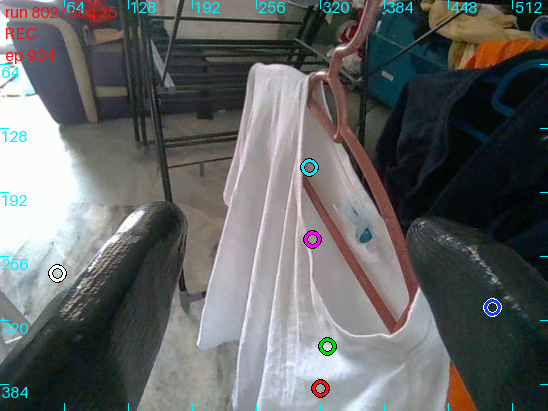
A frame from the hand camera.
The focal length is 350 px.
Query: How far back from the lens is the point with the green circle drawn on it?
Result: 29.2 centimeters
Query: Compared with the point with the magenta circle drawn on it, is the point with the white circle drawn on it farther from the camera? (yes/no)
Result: yes
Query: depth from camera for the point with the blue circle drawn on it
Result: 6.7 centimeters
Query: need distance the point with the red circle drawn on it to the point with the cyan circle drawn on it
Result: 19.4 centimeters
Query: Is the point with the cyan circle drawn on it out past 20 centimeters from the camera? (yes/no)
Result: yes
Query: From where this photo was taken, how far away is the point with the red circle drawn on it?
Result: 30.1 centimeters
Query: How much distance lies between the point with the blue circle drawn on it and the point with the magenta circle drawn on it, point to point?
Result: 24.5 centimeters
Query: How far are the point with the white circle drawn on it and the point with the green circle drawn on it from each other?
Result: 89.0 centimeters
